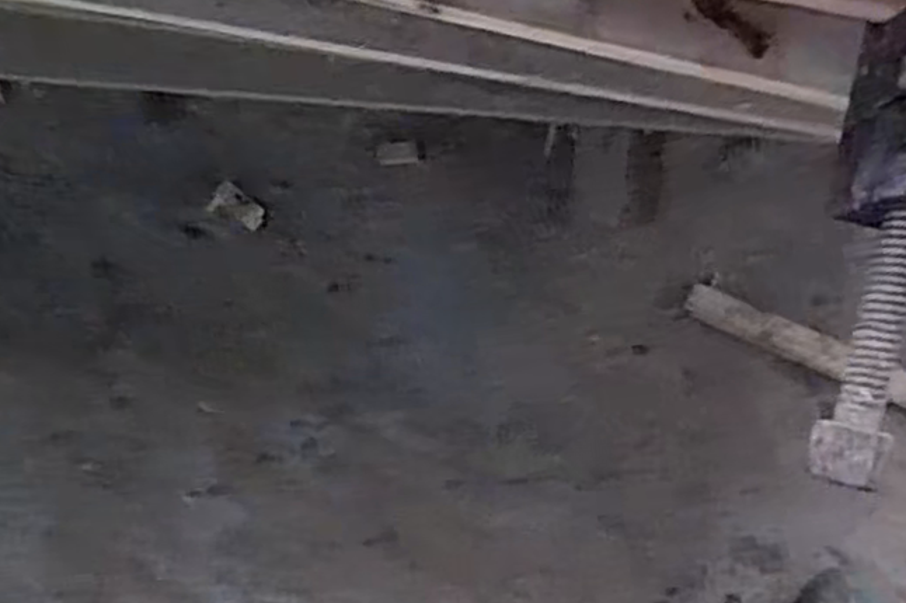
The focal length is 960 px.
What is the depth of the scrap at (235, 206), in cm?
98.2
